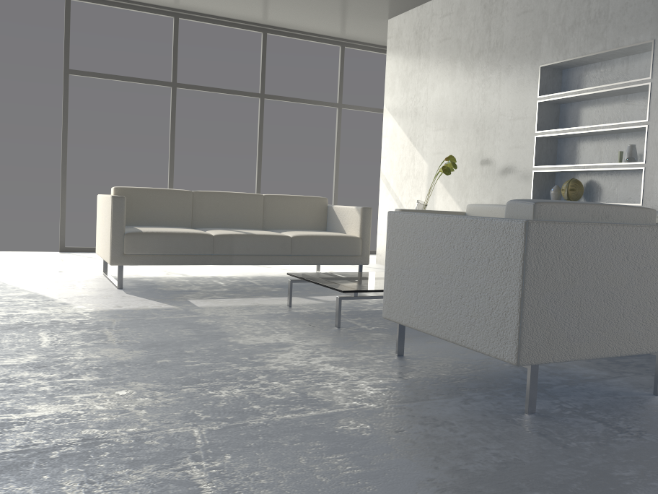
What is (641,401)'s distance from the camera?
2.13 meters

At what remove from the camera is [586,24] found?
420 centimetres

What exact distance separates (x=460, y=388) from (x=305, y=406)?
1.91ft

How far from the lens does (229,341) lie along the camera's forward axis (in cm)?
277

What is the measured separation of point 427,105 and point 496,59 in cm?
96

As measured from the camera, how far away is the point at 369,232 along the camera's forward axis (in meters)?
4.86

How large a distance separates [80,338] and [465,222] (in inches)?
65.6

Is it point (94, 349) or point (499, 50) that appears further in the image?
point (499, 50)

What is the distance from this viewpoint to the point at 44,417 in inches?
69.1

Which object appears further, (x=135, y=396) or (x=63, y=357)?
(x=63, y=357)

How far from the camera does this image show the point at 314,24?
22.3ft

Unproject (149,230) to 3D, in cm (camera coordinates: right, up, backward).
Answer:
(-116, 11, -417)

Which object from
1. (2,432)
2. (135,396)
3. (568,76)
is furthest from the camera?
(568,76)

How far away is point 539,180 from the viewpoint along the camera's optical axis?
15.3 feet

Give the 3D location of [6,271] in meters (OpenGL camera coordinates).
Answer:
(-2.35, -0.18, -4.73)

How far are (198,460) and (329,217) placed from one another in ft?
12.8

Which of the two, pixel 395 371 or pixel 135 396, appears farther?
pixel 395 371

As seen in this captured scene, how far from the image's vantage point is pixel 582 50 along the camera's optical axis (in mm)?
4225

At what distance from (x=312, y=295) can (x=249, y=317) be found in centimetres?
94

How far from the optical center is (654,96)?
3735 mm

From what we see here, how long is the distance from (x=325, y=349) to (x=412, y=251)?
1.95 feet

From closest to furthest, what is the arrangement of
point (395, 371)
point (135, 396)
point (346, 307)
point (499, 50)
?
point (135, 396) < point (395, 371) < point (346, 307) < point (499, 50)

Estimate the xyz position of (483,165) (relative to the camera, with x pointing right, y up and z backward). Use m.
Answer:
(1.25, 0.66, -5.13)
